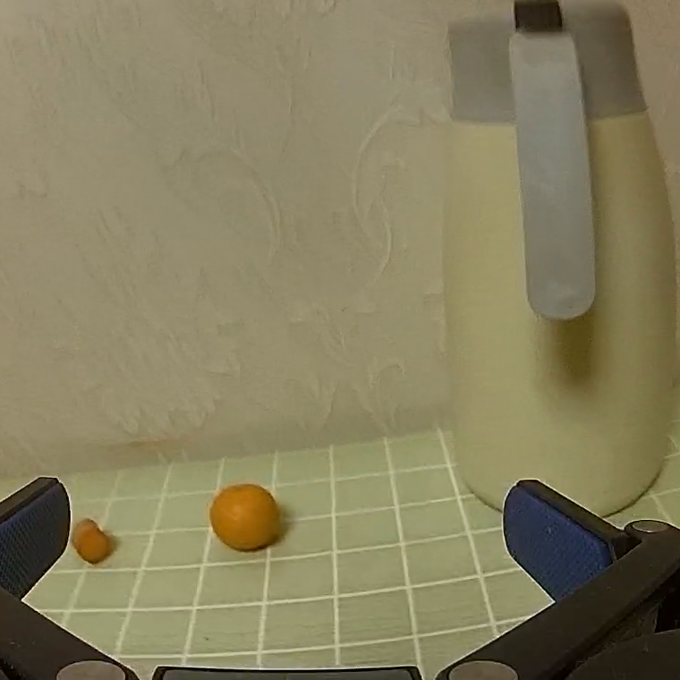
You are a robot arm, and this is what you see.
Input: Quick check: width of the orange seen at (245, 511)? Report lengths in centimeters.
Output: approx. 4.0 centimeters
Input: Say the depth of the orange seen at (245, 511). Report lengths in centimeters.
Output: approx. 36.0 centimeters
